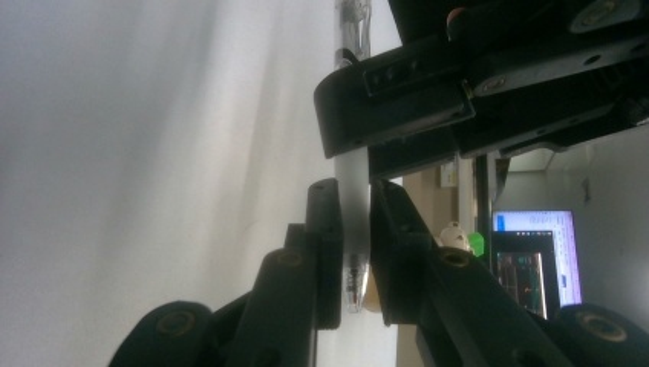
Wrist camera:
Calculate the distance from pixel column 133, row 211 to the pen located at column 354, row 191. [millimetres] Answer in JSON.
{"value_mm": 82}

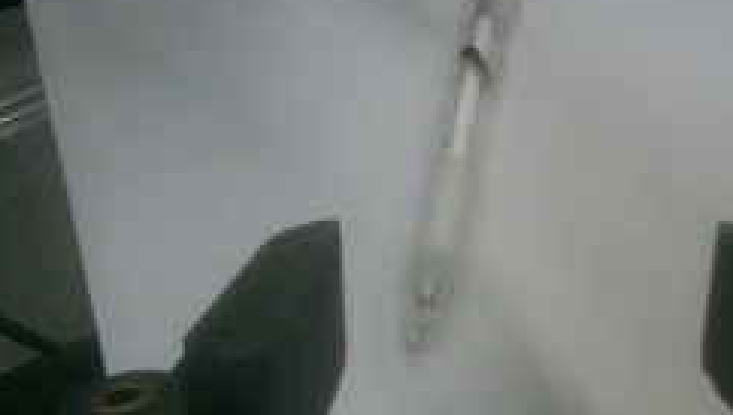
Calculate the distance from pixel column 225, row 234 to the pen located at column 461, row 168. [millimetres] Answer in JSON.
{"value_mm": 67}

